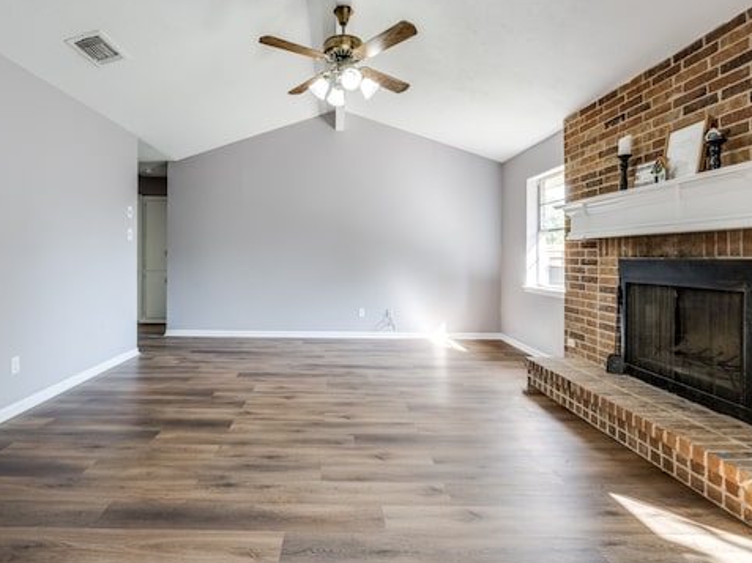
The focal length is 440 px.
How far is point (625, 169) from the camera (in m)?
3.131
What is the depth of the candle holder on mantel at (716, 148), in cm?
237.3
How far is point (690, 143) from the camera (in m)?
2.650
